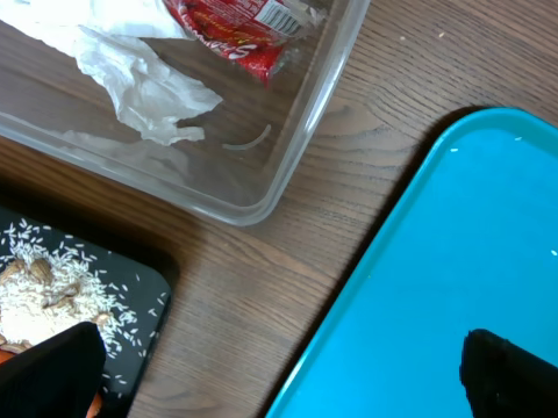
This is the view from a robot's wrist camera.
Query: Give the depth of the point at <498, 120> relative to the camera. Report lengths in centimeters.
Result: 25.8 centimeters
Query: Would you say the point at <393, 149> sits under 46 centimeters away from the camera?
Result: yep
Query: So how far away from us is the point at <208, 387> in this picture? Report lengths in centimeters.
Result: 34.0 centimeters
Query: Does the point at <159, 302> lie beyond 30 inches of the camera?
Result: nope
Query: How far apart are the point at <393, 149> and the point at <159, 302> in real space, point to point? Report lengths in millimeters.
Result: 223 millimeters
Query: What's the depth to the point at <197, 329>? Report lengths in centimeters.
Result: 32.5 centimeters
